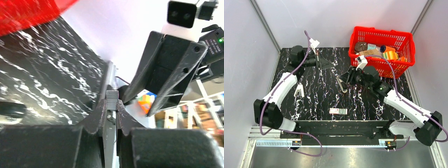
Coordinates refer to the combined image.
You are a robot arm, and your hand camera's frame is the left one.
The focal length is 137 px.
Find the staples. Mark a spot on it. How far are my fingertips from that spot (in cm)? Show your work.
Where the fingertips would meet: at (110, 103), depth: about 14.9 cm
Staples: at (112, 97), depth: about 14.6 cm
Forward = object depth - fingertip depth = 14.6 - 14.9 = -0.3 cm
Right of the fingertips: about 0.2 cm
Down from the fingertips: about -0.6 cm
Distance = sqrt(forward^2 + right^2 + down^2) = sqrt((-0.3)^2 + 0.2^2 + (-0.6)^2) = 0.7 cm
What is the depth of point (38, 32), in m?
0.50
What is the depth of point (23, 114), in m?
0.35
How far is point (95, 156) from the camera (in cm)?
7.6
